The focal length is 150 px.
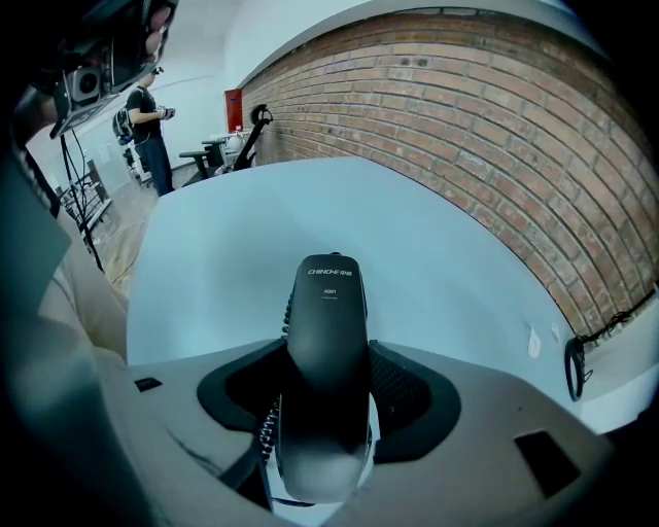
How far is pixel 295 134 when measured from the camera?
3.211 ft

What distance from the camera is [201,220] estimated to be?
0.836ft

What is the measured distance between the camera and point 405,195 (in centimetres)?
40.3

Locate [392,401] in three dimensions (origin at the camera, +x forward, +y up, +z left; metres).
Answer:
(0.067, -0.078, -0.036)

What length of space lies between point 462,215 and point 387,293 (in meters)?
0.427

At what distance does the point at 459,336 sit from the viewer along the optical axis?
0.162 meters

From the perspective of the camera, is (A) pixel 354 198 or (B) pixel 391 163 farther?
(B) pixel 391 163

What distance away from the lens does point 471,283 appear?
8.61 inches

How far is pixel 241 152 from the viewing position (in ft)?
3.387

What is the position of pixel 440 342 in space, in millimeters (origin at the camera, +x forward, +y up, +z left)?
(157, -97, -137)

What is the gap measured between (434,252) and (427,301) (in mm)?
113

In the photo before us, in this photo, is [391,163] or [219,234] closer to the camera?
[219,234]

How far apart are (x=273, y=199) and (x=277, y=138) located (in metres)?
1.447

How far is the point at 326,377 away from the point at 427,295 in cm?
18.2

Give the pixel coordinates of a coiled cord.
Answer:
(269, 418)

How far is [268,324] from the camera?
0.156m

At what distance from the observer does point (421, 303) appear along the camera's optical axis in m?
0.191

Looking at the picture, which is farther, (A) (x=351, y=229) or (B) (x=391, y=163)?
(B) (x=391, y=163)
